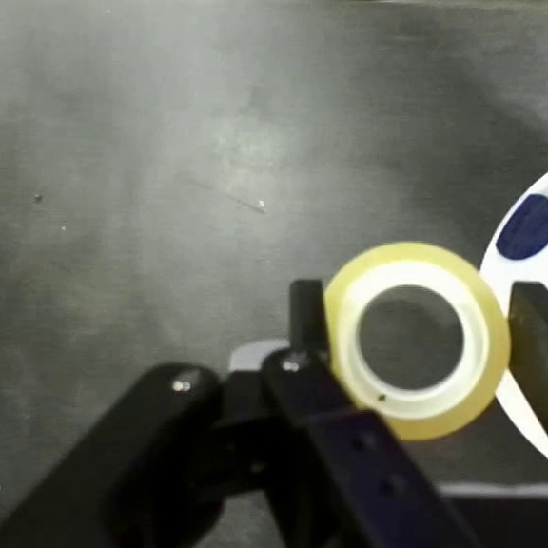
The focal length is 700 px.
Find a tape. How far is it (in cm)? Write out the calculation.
Location: (428, 411)
Opposite edges: (360, 254), (471, 420)
Size in the image = √((471 − 360)² + (420 − 254)²) = 200 px
Physical size ≈ 4.8 cm
Distance = focal length × physical size / size in the image = 700 × 4.8 / 200 = 16.8 cm
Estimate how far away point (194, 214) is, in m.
0.360
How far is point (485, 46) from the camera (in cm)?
30.5
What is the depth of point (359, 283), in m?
0.174
